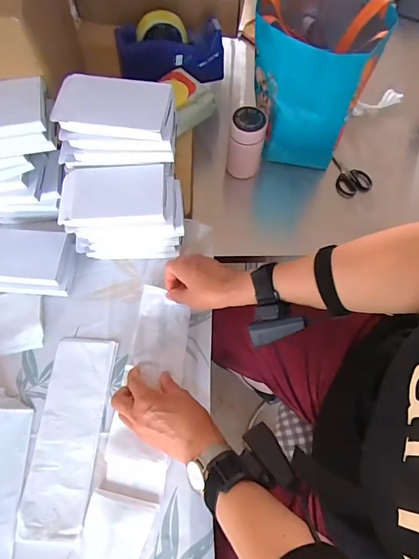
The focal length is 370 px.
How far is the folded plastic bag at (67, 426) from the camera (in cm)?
50.9
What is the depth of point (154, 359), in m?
0.526
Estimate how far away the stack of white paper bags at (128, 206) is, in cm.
57.5
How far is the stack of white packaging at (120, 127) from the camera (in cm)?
53.5
